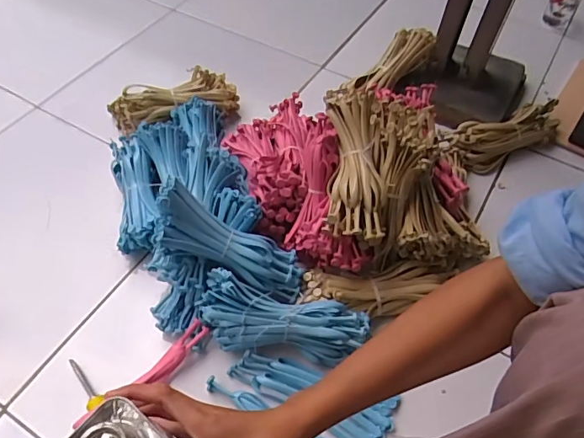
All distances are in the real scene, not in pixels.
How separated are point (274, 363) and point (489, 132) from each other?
0.506 metres

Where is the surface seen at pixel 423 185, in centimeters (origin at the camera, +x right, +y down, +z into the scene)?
(17.8, -4.5, 63.9)

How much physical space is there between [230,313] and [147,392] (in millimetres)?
226

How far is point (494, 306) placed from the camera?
14.08 inches

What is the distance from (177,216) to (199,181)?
11.5cm

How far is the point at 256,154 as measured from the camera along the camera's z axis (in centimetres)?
73.7

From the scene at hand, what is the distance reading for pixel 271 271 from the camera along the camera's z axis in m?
0.608

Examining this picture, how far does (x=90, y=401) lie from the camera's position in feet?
1.847

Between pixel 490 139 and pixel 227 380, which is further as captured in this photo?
pixel 490 139

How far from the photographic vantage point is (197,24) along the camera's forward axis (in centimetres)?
105.0

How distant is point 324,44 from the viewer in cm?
130.1

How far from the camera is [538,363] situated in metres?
0.256

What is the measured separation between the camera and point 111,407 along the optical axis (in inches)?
14.07

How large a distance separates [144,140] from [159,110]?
0.094 m

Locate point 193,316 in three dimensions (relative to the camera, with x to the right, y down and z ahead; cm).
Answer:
(-12.9, 12.7, 61.3)

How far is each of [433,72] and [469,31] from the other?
0.105 m

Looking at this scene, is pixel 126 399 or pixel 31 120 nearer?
pixel 126 399

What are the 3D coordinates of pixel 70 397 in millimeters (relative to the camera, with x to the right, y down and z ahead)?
(-271, 218, 576)

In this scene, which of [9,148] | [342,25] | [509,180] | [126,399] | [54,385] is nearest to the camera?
[126,399]

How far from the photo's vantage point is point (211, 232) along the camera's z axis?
60.1 centimetres

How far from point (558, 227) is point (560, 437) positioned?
0.411 ft

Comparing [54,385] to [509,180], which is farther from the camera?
[509,180]

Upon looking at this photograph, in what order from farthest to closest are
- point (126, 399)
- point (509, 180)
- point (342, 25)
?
1. point (342, 25)
2. point (509, 180)
3. point (126, 399)
